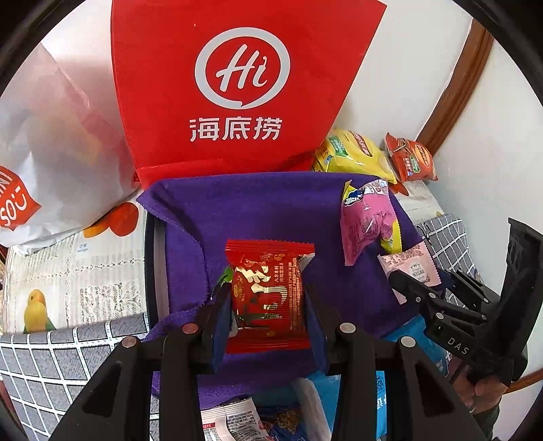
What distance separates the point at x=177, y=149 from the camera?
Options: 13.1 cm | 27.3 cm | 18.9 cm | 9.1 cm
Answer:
18.9 cm
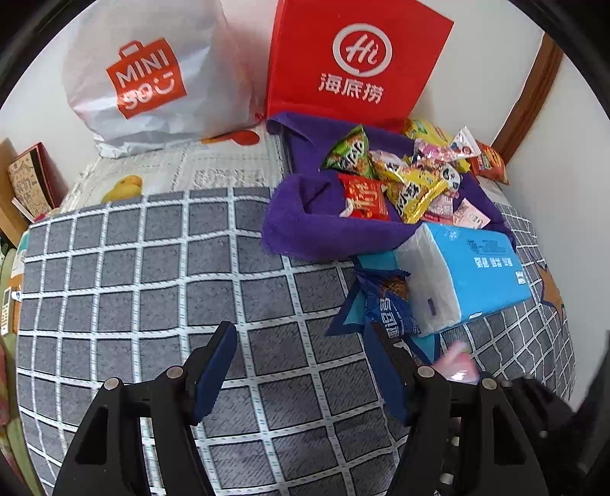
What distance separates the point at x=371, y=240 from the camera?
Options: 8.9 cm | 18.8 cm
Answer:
18.8 cm
